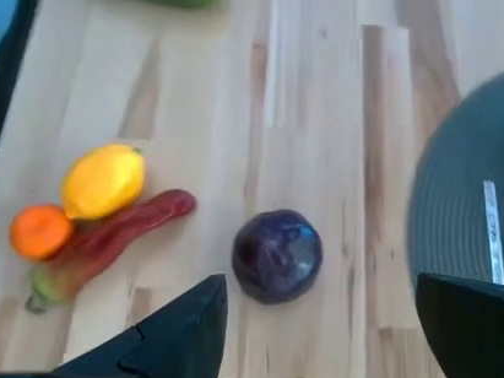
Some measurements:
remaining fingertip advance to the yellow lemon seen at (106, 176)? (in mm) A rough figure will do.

181 mm.

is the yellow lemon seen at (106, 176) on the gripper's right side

No.

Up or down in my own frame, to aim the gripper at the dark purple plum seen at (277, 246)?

Down.

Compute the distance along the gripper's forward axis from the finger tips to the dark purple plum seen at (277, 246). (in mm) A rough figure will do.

140 mm.

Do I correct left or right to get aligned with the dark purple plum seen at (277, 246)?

Left.

